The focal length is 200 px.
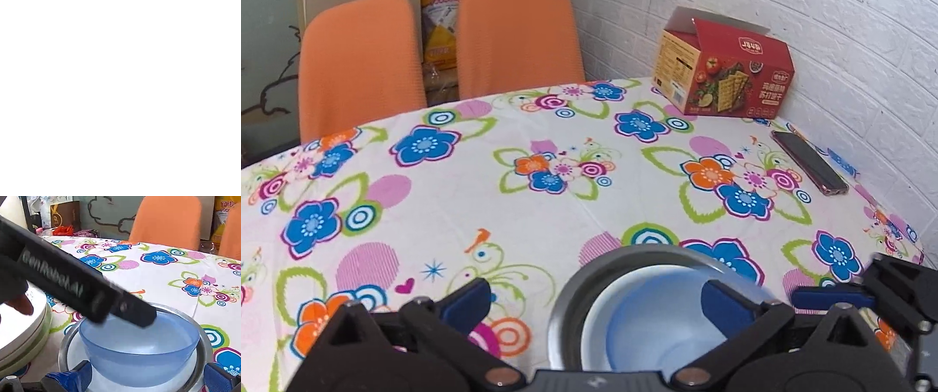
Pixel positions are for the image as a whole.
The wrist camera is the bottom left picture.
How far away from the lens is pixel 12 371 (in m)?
0.203

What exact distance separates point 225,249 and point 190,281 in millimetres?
581

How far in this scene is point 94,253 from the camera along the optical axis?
525 millimetres

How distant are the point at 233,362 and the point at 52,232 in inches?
66.10

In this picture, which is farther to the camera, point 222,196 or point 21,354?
point 222,196

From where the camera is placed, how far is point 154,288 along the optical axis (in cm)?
35.3

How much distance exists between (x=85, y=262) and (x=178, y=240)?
56.3cm

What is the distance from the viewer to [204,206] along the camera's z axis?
1038mm

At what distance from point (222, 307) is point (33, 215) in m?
2.315

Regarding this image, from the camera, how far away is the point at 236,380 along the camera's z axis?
8.2 centimetres

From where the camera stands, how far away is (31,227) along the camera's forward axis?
761 millimetres

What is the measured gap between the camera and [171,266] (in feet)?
1.414

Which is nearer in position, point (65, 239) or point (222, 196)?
point (65, 239)

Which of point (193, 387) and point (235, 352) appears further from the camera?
point (235, 352)

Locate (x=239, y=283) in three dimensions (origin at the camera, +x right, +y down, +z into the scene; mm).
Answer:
(238, -26, 355)

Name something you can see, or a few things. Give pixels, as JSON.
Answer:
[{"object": "translucent blue bowl", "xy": [139, 355]}, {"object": "wider steel bowl", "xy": [201, 338]}]

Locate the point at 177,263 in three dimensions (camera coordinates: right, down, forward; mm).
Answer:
(128, -71, 444)

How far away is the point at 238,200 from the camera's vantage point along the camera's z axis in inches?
40.09
